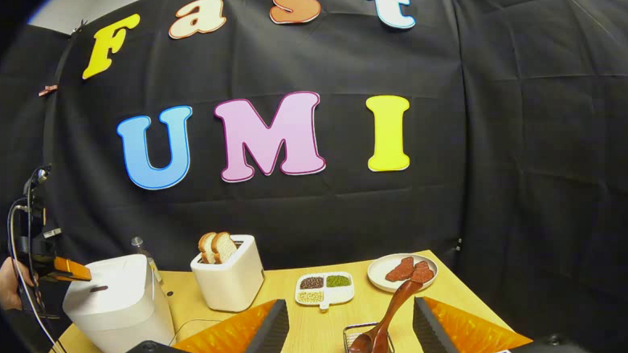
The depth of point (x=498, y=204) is 789 millimeters.
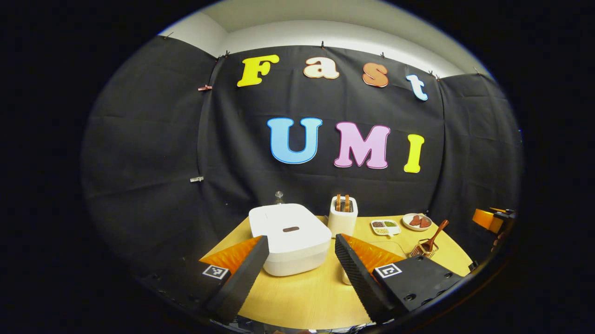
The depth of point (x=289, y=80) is 802 millimeters.
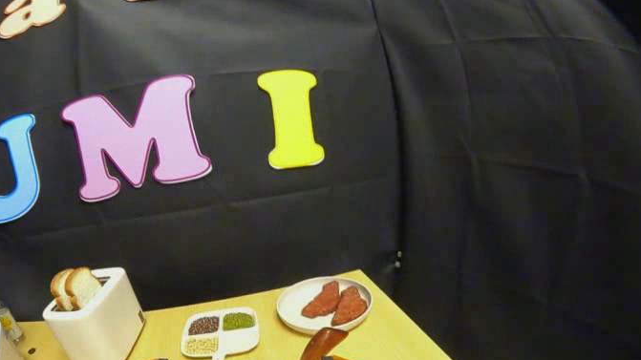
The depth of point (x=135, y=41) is 634 millimeters.
